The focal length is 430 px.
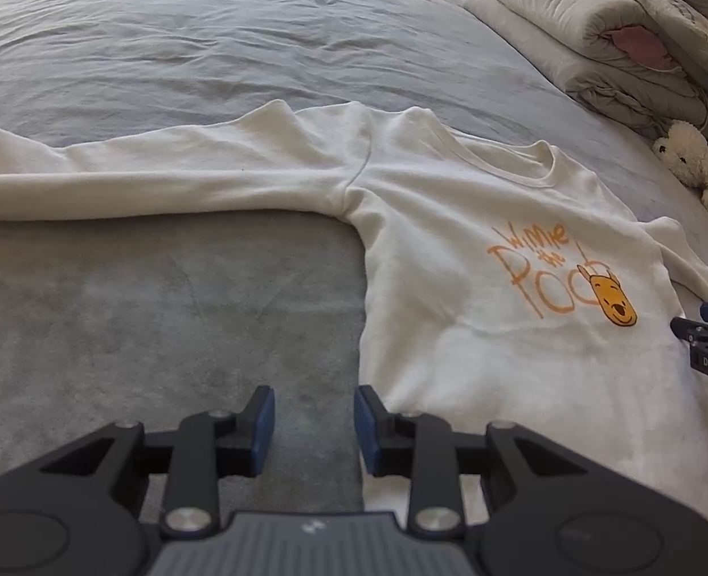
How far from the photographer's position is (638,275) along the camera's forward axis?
327 mm

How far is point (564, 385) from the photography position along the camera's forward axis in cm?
21.9

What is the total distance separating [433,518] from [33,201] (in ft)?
0.769

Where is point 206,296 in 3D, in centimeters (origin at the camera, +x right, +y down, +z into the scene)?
(-7.0, 0.4, 19.5)

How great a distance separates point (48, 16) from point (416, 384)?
66.1 cm

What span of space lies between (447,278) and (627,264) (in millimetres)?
219

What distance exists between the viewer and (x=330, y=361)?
0.193 m

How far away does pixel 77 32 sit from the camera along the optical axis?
1.202 feet

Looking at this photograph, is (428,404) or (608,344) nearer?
(428,404)

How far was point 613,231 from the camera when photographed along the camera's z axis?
340 mm

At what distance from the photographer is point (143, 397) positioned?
155 millimetres

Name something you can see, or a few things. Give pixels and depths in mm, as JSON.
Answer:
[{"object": "grey bedspread", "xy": [147, 64], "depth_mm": 335}, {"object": "cream long-sleeved sweatshirt", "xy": [461, 292], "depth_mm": 240}]

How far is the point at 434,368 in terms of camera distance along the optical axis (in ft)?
0.636

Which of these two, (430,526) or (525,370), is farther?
(525,370)

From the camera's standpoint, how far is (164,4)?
0.475 metres

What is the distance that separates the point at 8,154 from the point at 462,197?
0.312 metres

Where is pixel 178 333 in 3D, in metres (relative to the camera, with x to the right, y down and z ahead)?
(-0.078, 0.021, 0.179)

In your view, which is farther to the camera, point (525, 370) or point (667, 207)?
point (667, 207)
